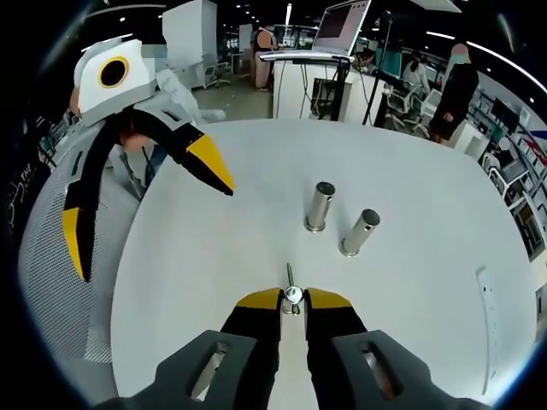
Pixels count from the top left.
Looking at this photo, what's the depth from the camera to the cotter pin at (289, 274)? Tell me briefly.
18.2cm, roughly.
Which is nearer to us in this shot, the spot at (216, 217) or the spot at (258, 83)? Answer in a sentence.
I'd say the spot at (216, 217).
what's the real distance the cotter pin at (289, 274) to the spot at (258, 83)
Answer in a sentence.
The distance is about 373.3cm.
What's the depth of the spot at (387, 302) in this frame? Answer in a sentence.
I'd estimate 16.0cm.
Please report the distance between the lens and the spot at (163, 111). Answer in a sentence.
Its depth is about 11.2cm.
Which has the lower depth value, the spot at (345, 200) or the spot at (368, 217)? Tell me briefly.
Going with the spot at (368, 217).
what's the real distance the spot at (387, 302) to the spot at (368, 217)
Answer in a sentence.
I'd say 10.6cm.
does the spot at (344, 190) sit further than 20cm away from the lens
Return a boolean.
True
